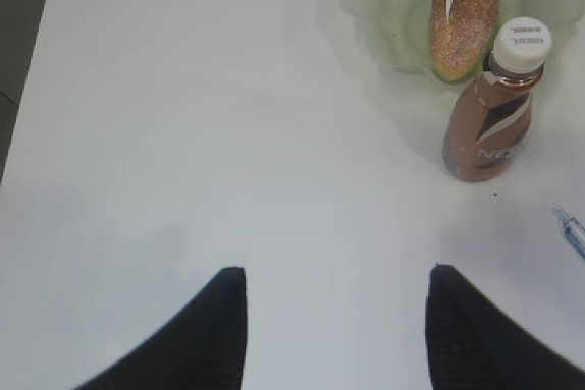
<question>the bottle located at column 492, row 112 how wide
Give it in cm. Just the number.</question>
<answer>4.6</answer>
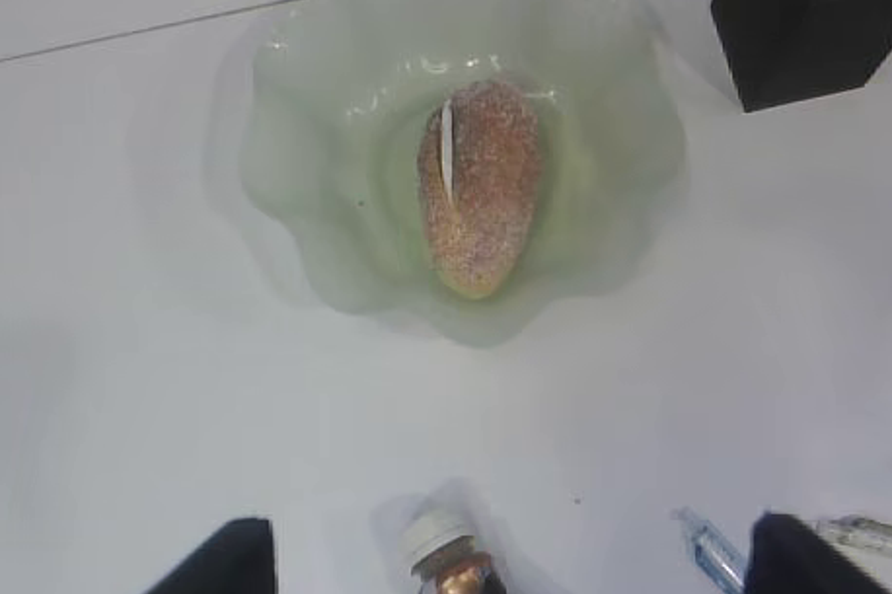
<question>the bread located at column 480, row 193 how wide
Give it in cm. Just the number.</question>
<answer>5.7</answer>
